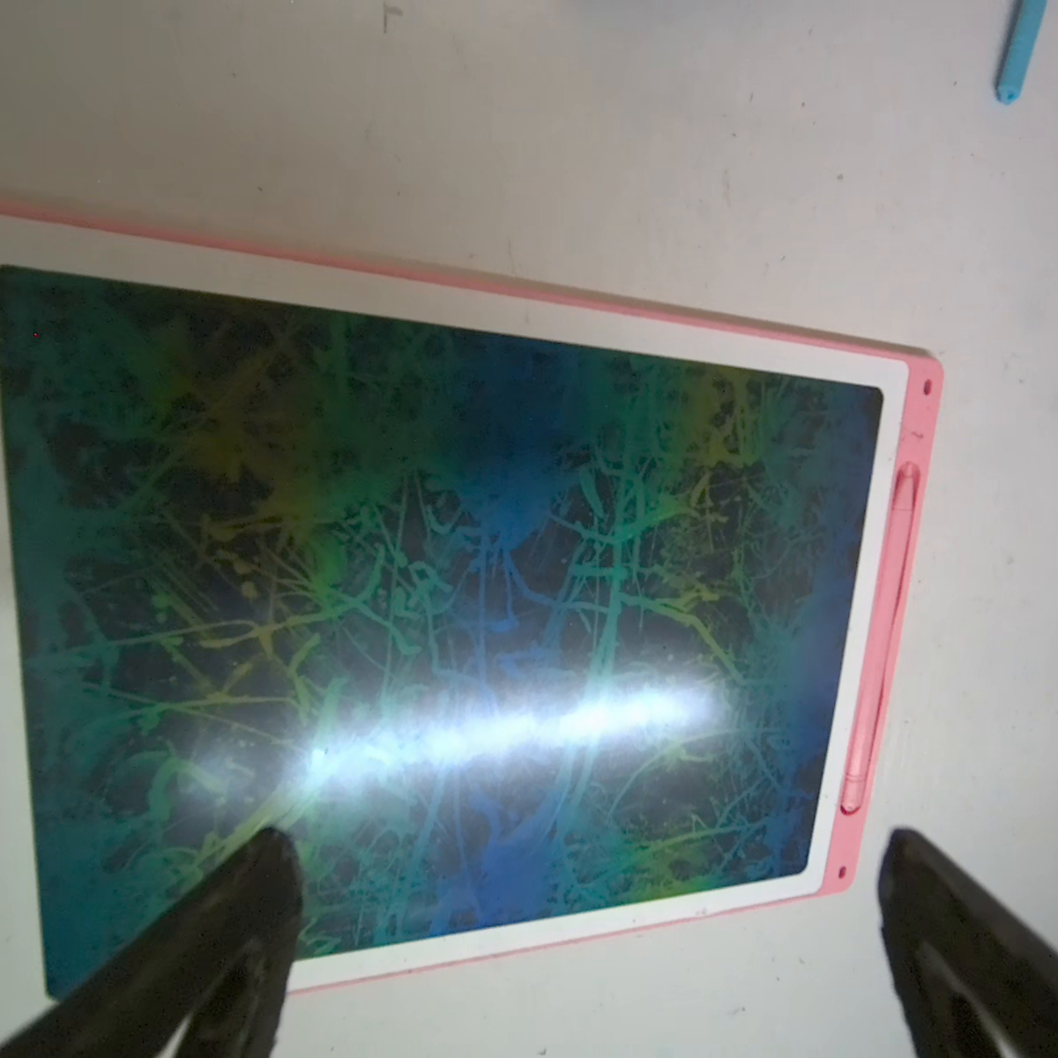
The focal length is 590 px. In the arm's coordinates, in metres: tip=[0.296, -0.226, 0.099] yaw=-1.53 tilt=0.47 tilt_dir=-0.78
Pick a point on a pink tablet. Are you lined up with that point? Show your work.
Pink tablet: pixel (423, 596)
Where the gripper would land: (489, 665)
Error right in the picture ≈ -0.018 m
Error up in the picture ≈ 0.021 m
Picture right, in the arm's axes = (cos(yaw), sin(yaw)) = (cos(-1.53), sin(-1.53)) = (0.041, -0.999)
Picture up, in the arm's axes = (-sin(yaw), cos(yaw)) = (0.999, 0.041)
Move = error right * picture right + error up * picture up = -0.018 * (0.041, -0.999) + 0.021 * (0.999, 0.041) = (0.020, 0.019) m
New position = tip + move = (0.296, -0.226) + (0.020, 0.019) = (0.316, -0.207) m
Length of the move = sqrt(0.020^2 + 0.019^2) = 0.028 m
Lined up (within 0.02 m)? 0.028 >= 0.02, so no
